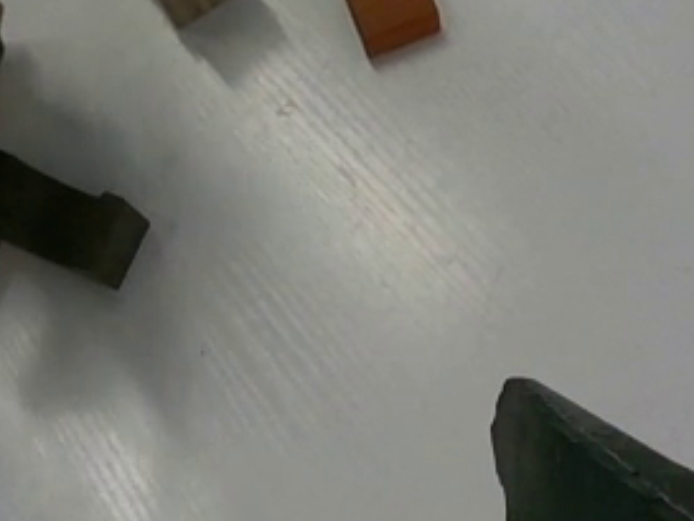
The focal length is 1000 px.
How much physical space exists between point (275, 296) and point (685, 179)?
0.489 feet

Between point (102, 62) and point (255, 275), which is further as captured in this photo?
point (102, 62)

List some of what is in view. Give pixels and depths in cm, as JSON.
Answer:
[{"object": "reddish cube", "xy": [392, 3], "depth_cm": 37.9}]

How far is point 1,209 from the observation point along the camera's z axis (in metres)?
0.370

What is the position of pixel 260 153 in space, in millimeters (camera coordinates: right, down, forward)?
(-34, -41, 386)

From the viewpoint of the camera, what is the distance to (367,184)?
1.234 ft

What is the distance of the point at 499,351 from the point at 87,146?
7.13 inches

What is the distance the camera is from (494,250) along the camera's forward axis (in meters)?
0.363

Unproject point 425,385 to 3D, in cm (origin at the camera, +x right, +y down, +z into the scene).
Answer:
(2.7, 4.3, 35.4)

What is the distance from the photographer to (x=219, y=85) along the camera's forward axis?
0.396 metres

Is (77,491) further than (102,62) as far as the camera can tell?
No

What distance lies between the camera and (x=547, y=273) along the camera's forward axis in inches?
14.09

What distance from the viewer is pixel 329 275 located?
0.369 metres

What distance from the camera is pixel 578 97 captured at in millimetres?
373

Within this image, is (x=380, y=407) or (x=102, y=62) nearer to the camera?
(x=380, y=407)

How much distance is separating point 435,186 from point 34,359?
0.545 feet

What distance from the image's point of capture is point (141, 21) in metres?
0.409

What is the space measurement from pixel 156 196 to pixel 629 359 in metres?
0.183
